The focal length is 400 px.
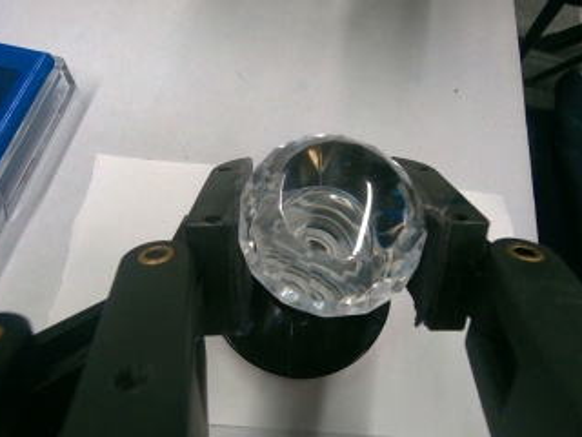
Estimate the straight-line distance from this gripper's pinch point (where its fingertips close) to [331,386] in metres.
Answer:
0.057

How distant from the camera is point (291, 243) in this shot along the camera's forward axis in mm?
79

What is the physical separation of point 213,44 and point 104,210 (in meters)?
0.083

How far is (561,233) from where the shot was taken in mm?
210

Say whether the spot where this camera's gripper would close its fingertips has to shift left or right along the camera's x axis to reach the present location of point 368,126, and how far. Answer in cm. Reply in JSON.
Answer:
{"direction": "right", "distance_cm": 2.4}

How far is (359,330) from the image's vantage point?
0.329ft

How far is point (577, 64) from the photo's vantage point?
44.83 inches

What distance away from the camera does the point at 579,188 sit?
21.0 cm

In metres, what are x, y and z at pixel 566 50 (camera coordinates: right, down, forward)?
(0.847, -0.518, 1.183)

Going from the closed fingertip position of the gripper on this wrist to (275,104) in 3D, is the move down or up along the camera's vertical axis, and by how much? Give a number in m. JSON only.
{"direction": "up", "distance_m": 0.041}

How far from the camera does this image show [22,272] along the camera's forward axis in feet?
0.399

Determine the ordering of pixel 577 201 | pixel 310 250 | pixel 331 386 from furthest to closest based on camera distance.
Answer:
pixel 577 201 > pixel 331 386 > pixel 310 250

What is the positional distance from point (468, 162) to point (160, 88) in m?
0.125

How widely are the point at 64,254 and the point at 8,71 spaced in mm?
64

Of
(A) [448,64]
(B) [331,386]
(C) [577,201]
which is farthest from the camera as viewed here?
(C) [577,201]

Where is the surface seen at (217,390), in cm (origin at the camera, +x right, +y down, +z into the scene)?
(-2.1, 5.0, 11.4)

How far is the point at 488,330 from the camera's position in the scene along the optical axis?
0.071 meters

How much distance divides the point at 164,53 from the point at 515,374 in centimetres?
16.1

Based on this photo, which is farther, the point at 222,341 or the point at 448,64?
the point at 448,64

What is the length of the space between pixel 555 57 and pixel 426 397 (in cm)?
140.1

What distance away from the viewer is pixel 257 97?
0.516 ft

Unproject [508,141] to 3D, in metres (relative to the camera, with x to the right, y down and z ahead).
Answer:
(0.091, -0.033, 0.163)

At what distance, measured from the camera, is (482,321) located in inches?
2.83

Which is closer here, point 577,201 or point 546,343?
point 546,343

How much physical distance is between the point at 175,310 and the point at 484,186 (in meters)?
0.134

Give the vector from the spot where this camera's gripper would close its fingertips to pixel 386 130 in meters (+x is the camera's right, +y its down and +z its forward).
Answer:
(0.031, -0.031, 0.051)

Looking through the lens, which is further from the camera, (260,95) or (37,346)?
(260,95)
